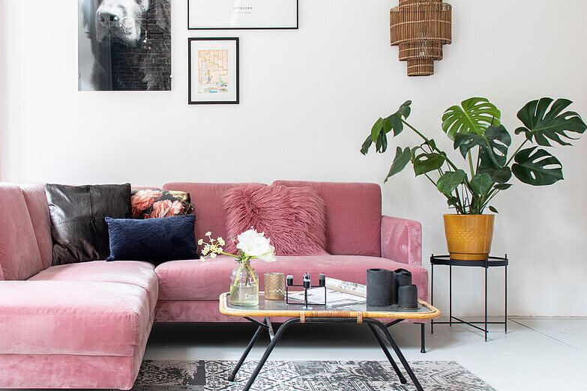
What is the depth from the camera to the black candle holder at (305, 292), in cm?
210.0
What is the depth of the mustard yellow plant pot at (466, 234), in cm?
317.4
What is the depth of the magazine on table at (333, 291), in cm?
214.6
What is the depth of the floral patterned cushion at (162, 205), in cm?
335.0
